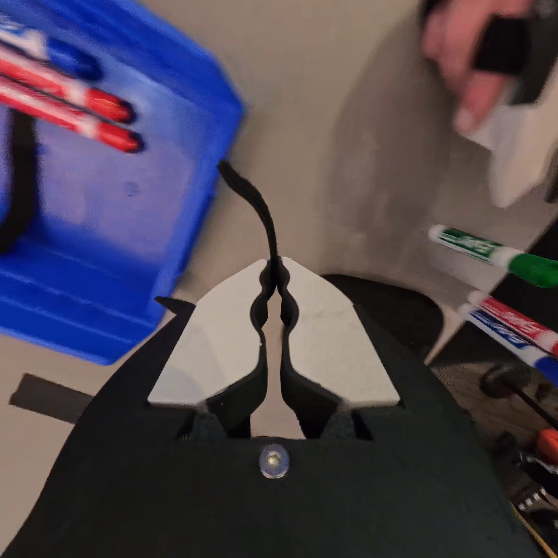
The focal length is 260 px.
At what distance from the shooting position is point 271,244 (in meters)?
0.135

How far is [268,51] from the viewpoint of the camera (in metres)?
0.208

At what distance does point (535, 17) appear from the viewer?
112mm

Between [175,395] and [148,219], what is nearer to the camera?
[175,395]

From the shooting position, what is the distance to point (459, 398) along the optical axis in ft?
4.531

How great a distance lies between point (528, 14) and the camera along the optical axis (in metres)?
0.117

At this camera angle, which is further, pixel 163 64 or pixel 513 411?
pixel 513 411

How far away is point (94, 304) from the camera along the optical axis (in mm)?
228

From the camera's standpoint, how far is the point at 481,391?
1.364m

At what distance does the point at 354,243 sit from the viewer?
10.74 inches

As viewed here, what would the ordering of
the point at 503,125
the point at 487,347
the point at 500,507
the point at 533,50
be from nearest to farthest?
the point at 500,507
the point at 533,50
the point at 503,125
the point at 487,347

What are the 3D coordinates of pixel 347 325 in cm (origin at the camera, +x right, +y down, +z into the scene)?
(2.3, 1.6, 8.5)

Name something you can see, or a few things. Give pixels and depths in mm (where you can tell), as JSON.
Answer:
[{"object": "loose black strap", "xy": [20, 182], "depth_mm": 228}, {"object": "blue bin", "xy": [156, 116], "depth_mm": 219}, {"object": "thin black tie", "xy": [255, 205]}, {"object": "blue marker", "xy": [518, 344], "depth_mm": 239}, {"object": "red marker", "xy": [528, 327], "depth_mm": 236}, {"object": "pale tabletop", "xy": [301, 77], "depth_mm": 215}]

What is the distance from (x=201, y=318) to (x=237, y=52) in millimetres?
228

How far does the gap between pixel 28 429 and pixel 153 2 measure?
0.598 meters

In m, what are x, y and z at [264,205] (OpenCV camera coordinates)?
(-0.006, -0.035, 0.122)

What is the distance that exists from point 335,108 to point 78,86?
8.00 inches

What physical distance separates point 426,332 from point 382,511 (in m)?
0.300
